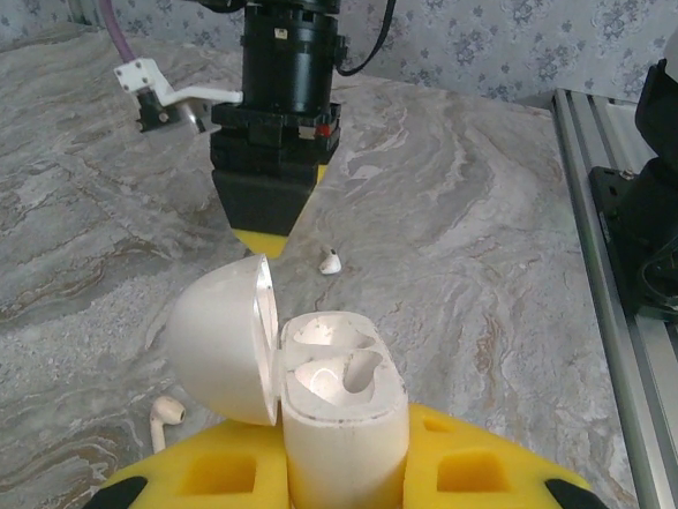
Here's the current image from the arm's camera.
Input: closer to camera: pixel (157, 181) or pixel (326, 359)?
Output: Pixel (326, 359).
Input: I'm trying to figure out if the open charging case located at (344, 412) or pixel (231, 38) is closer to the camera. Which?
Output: The open charging case located at (344, 412).
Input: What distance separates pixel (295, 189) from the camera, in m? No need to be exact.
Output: 0.26 metres.
